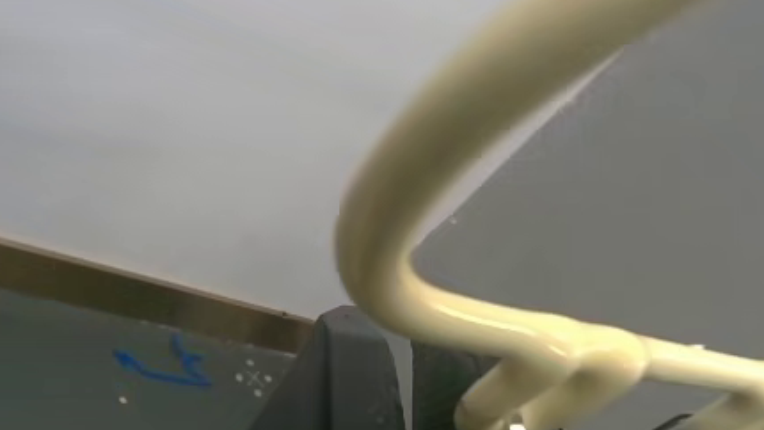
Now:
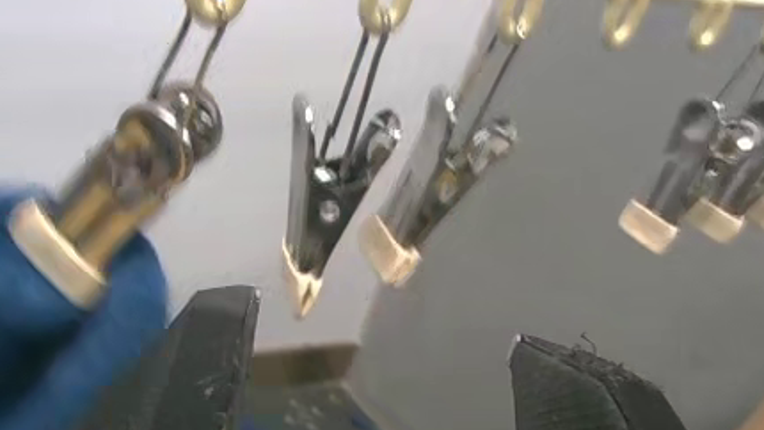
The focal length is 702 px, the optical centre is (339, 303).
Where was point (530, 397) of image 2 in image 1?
on the gripper
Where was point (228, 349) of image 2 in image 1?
on the gripper
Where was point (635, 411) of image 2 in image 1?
on the gripper
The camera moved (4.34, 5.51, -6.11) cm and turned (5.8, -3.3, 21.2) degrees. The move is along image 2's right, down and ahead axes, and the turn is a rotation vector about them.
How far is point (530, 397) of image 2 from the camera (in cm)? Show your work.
Match in image 1: it moves with the camera, so can't triangulate
Depth ≈ 9.5 cm
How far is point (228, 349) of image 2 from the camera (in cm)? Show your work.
Match in image 1: it moves with the camera, so can't triangulate
Depth ≈ 7.9 cm
